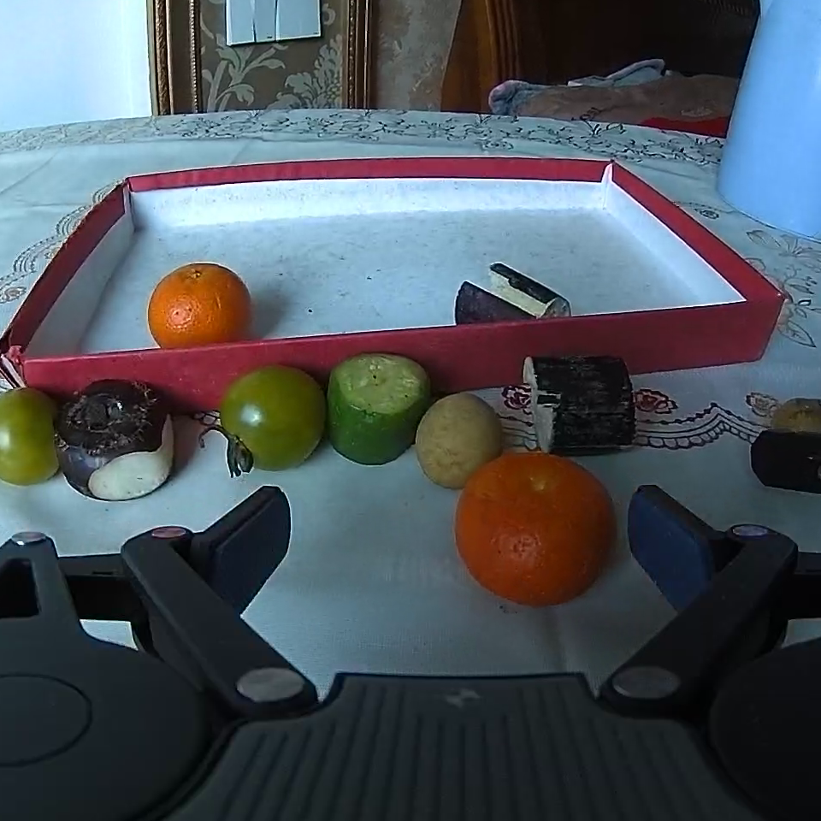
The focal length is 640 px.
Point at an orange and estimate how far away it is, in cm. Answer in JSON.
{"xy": [535, 520], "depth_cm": 15.6}
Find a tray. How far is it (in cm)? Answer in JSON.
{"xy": [355, 257], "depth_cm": 33.8}
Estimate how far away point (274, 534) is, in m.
0.12
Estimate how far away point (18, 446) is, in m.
0.17
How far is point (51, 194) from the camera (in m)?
0.42
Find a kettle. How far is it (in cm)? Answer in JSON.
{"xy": [816, 150], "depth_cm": 41.4}
